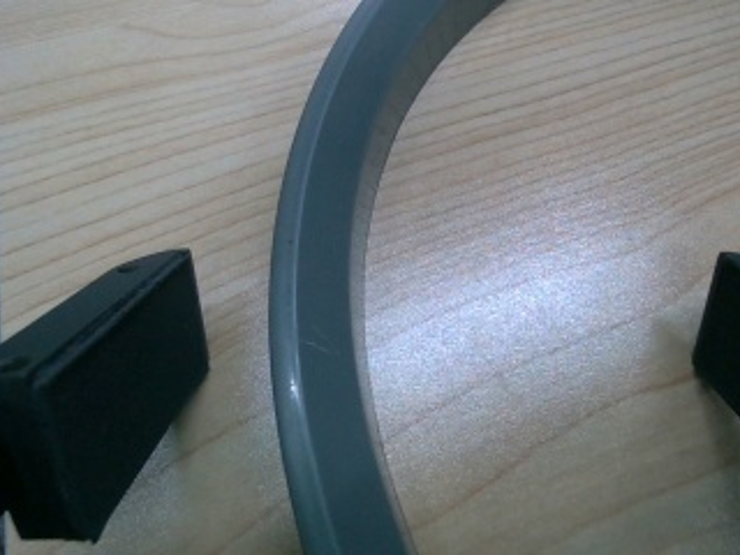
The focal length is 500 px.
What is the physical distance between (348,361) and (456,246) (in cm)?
3.9

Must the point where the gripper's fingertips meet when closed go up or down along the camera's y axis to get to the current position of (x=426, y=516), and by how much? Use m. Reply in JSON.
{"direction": "down", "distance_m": 0.034}

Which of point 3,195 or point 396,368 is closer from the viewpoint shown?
point 396,368

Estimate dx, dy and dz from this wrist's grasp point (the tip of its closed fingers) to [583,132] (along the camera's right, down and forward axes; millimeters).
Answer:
(29, -40, 2)

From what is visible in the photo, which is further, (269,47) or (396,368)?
(269,47)

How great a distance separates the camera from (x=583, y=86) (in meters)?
0.118

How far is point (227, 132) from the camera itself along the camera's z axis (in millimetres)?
119

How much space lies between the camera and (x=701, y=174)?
10.6 cm

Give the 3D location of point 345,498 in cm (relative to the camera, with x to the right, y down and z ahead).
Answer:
(-0.3, 3.0, 6.8)

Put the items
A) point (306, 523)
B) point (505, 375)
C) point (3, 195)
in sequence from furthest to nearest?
point (3, 195), point (505, 375), point (306, 523)

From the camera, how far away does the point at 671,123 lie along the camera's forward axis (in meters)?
0.112

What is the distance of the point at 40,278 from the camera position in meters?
0.107

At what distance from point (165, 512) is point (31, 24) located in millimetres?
127

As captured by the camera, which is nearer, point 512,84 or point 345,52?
point 345,52

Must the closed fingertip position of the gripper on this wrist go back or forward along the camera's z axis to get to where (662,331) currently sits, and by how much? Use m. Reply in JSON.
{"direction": "back", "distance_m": 0.018}

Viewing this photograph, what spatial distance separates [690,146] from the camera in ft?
0.359

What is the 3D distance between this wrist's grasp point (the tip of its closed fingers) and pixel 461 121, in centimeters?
4.3

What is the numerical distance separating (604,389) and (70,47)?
0.488ft

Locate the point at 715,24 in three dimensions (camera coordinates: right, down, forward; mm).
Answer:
(92, -67, 124)

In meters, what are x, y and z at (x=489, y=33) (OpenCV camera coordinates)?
(0.031, -0.063, 0.127)

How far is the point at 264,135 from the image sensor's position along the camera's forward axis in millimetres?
118

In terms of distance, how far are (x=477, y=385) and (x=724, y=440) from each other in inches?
1.81

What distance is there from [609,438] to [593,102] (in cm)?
7.8

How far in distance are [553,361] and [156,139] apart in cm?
10.0

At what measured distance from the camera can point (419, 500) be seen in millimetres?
85

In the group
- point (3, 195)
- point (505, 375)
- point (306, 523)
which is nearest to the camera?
point (306, 523)

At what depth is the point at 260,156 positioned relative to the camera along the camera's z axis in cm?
11.6
